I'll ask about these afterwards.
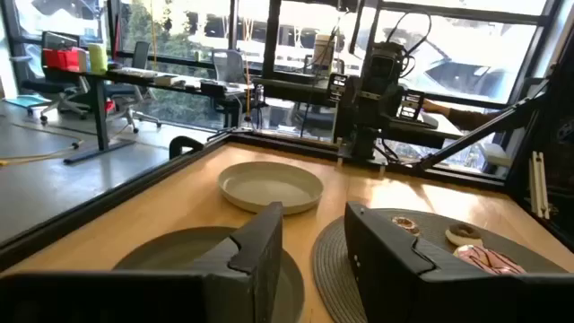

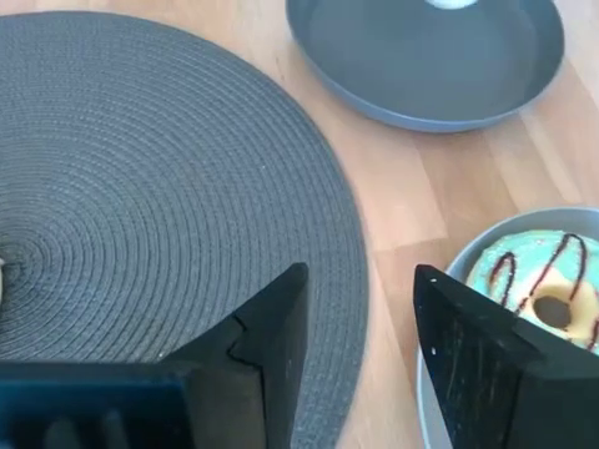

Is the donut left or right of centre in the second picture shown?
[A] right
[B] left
A
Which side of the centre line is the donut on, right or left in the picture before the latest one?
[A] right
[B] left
A
